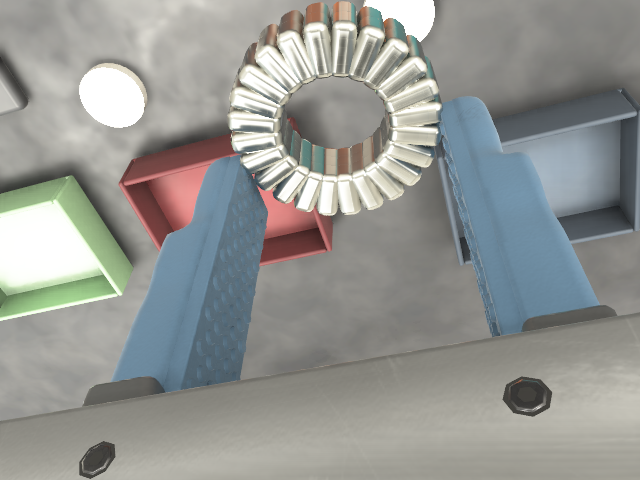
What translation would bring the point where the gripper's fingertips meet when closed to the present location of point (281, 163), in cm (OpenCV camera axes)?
(-1.7, 0.1, -0.6)

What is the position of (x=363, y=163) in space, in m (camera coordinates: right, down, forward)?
(0.011, -0.020, 0.150)

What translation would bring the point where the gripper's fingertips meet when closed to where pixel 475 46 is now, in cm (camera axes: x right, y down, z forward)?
(9.4, -10.5, 22.7)

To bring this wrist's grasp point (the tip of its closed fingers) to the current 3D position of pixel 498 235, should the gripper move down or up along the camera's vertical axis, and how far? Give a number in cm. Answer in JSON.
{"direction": "down", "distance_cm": 2.0}

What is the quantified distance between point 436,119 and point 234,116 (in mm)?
48

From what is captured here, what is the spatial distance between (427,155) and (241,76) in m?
0.048

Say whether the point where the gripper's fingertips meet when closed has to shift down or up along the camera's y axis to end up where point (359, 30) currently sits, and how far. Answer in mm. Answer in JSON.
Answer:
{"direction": "up", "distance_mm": 25}

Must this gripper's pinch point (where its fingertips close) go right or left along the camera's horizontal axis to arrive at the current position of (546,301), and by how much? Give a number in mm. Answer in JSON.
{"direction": "right", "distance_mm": 26}

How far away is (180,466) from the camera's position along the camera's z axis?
6.7cm

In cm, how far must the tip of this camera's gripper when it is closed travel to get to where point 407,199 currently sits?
31.0

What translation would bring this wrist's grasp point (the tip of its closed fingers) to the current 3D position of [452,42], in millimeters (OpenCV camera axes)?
(78, -107, 226)

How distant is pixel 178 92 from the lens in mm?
408

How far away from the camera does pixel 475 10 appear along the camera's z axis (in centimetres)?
36.6

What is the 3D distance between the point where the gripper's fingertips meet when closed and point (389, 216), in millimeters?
318

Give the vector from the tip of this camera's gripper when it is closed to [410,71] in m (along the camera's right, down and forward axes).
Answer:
(0.013, -0.017, -0.022)

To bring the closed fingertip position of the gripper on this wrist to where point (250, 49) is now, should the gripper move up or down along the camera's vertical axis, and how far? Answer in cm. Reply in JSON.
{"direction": "up", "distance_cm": 2.5}

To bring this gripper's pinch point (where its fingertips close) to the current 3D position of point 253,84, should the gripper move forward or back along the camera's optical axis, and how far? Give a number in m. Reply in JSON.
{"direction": "back", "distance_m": 0.019}

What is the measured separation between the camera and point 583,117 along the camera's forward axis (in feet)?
1.245

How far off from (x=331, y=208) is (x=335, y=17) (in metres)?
0.049

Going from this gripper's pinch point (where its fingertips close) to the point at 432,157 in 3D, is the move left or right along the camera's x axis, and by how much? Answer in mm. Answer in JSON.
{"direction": "right", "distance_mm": 21}
